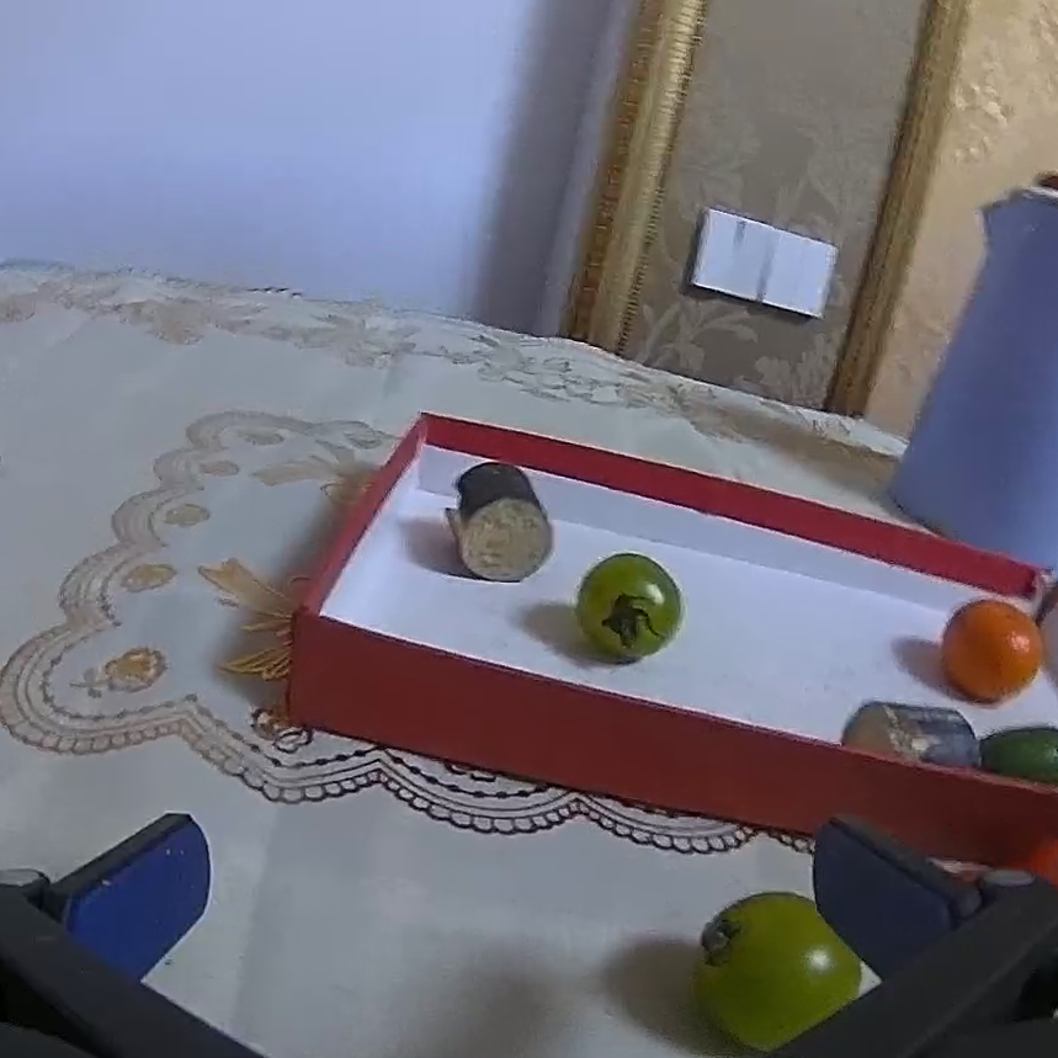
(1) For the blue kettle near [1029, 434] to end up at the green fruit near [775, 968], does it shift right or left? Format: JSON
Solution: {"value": "left"}
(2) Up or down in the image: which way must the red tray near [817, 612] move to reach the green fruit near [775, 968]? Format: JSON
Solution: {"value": "down"}
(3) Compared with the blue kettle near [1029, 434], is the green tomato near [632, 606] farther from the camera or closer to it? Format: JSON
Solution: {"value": "closer"}
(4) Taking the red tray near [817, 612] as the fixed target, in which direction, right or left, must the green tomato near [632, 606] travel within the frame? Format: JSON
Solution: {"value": "right"}
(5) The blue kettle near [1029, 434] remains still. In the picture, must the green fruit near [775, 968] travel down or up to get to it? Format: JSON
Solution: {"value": "up"}
